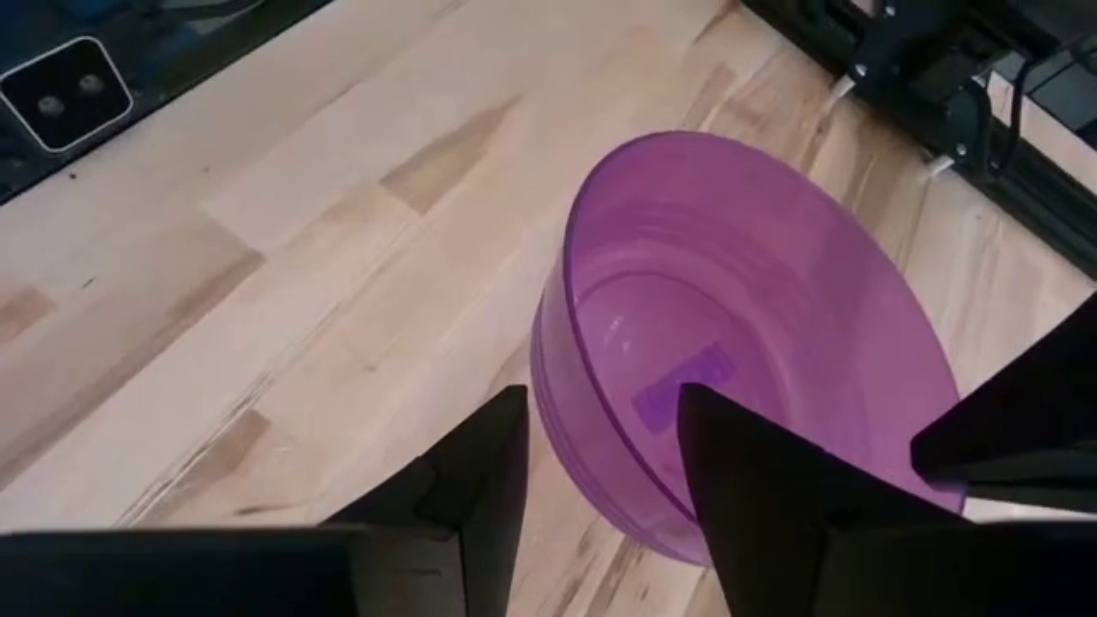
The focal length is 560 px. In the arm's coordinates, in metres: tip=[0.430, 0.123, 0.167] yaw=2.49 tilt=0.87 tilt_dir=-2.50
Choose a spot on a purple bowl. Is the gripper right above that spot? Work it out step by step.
Purple bowl: at (725, 285)
Where the gripper would land: (466, 511)
Offset right in the image: about 0.063 m
Offset up in the image: about 0.061 m
Image right, in the arm's axes = (cos(yaw), sin(yaw)) = (cos(2.49), sin(2.49)) = (-0.795, 0.606)
Image up, in the arm's axes = (-sin(yaw), cos(yaw)) = (-0.606, -0.795)
Move = offset right * image right + offset up * image up = 0.063 * (-0.795, 0.606) + 0.061 * (-0.606, -0.795) = (-0.087, -0.010) m
New position = tip + move = (0.430, 0.123) + (-0.087, -0.010) = (0.343, 0.113) m
Length of the move = sqrt((-0.087)^2 + (-0.010)^2) = 0.088 m
Lined up (within 0.02 m)? 0.088 >= 0.02, so no
